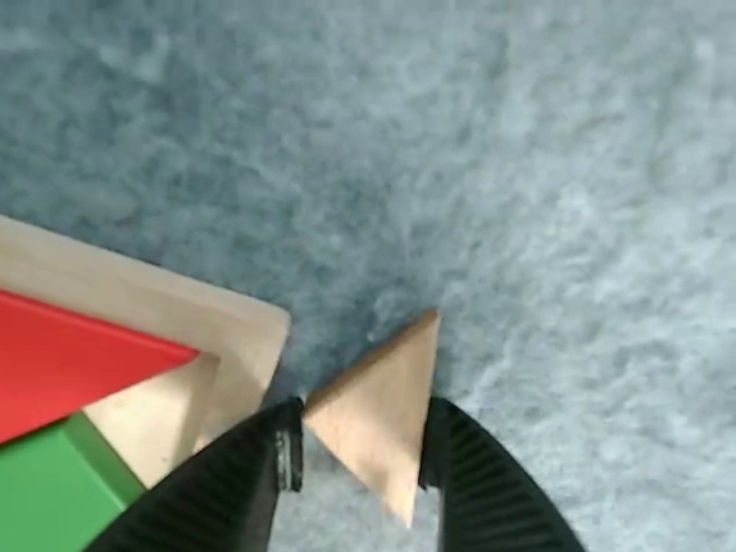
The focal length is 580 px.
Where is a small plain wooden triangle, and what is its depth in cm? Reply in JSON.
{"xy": [377, 404], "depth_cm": 10.6}
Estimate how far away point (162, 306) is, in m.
0.102
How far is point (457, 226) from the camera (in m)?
0.102
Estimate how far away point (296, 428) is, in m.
0.112
